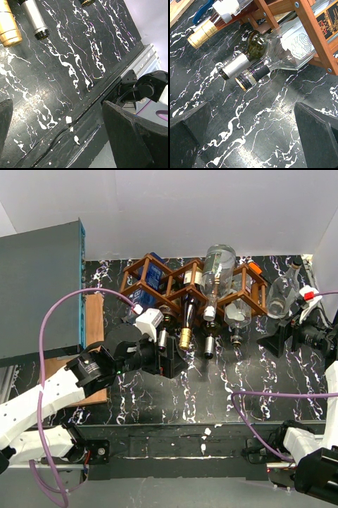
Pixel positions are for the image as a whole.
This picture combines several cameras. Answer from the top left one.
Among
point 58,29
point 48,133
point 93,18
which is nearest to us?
point 48,133

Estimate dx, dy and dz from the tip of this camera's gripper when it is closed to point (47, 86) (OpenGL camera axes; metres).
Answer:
(-0.062, 0.013, -0.216)

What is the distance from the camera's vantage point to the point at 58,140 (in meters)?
0.372

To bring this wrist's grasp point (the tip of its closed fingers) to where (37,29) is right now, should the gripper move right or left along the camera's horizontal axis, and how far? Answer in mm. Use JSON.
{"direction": "left", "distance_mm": 56}

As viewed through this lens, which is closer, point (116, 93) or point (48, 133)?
point (48, 133)

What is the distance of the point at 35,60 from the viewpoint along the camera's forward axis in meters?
0.349

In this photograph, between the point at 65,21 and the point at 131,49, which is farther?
the point at 131,49

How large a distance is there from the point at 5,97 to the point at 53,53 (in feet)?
0.529

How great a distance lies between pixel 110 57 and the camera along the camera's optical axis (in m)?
0.520

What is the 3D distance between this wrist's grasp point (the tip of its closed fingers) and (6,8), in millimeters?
139

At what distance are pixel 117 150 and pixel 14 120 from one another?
257mm

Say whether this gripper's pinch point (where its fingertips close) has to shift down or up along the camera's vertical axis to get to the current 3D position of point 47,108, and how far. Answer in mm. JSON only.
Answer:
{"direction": "down", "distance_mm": 39}

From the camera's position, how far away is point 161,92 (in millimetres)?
410

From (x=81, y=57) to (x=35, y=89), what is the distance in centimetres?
17.0

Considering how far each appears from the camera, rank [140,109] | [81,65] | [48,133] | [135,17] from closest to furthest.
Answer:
[48,133]
[81,65]
[140,109]
[135,17]

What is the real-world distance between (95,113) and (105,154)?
125 mm

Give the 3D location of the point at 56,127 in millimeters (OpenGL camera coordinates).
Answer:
(-68, -109, -369)

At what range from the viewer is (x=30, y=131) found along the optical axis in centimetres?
32.3

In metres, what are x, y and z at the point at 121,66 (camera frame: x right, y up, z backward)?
(0.130, 0.061, -0.559)

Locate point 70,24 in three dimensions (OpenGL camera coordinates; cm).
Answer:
(-3.8, 16.7, -42.9)

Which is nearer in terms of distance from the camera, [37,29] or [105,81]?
[37,29]

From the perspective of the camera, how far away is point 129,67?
0.583 metres

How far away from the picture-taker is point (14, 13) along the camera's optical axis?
0.327 metres

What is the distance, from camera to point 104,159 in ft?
1.498

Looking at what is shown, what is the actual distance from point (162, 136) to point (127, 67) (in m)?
0.533

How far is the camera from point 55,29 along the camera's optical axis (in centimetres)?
39.5

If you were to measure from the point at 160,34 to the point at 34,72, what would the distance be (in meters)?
0.536
